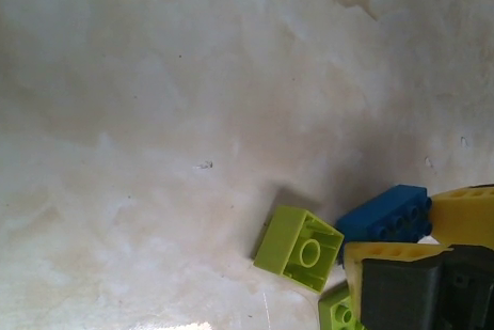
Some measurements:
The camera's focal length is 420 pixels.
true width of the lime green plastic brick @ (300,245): 0.037 m
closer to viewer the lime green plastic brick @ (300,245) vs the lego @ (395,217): the lime green plastic brick
